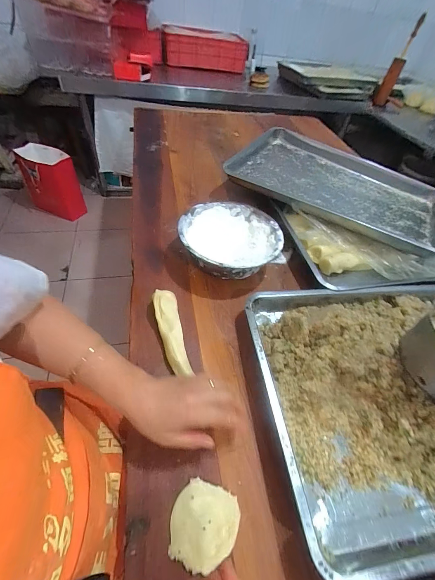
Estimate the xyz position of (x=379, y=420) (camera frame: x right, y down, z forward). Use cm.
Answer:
(23.8, 19.2, 38.8)

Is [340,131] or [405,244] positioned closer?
[405,244]

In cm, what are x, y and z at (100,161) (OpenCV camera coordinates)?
(-78.2, -86.2, 176.1)

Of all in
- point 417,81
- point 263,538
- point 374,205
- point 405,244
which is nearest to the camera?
point 263,538

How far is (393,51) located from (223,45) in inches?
54.60

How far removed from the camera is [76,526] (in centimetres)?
26.4

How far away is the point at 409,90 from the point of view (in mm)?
1986

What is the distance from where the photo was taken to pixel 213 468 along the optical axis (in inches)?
13.93

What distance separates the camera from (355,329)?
1.513ft

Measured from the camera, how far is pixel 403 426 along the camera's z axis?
0.36 m

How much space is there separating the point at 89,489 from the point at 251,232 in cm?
56.2

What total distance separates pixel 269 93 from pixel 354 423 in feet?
5.71

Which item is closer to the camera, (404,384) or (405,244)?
(404,384)

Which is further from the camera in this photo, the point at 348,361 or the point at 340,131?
the point at 340,131

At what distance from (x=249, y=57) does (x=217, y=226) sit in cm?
174.0

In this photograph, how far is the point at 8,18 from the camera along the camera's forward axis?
1416 millimetres

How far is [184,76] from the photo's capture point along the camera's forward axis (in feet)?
5.89

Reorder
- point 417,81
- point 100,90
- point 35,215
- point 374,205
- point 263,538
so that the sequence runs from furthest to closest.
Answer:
point 417,81
point 35,215
point 100,90
point 374,205
point 263,538

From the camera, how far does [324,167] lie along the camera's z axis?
88.4cm

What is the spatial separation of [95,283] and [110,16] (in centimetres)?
156.7

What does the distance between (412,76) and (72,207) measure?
2.61 metres

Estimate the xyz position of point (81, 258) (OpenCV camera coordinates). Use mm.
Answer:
(-801, -186, 1552)

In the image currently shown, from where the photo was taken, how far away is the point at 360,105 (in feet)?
5.15
